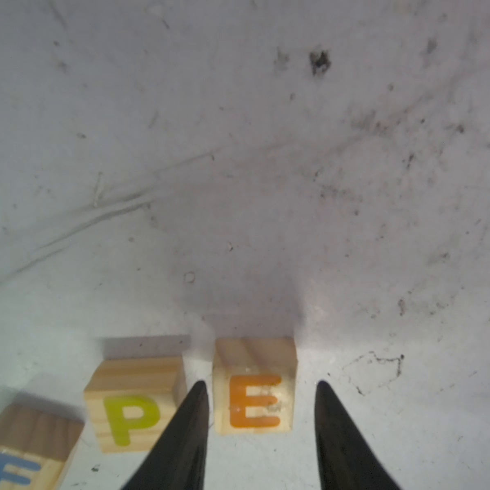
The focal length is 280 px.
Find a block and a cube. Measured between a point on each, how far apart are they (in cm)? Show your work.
Block: pixel (253, 370), depth ~ 9.3 cm
Cube: pixel (27, 443), depth ~ 10.2 cm
Difference across the image ~ 9.0 cm
Depth difference = 10.2 - 9.3 = 0.9 cm
Straight-line distance = sqrt(difference across the image**2 + depth difference**2) = sqrt(9.0**2 + 0.9**2) = 9.0 cm
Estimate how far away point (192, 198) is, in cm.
8.6
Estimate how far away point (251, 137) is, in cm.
8.1
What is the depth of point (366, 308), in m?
0.10
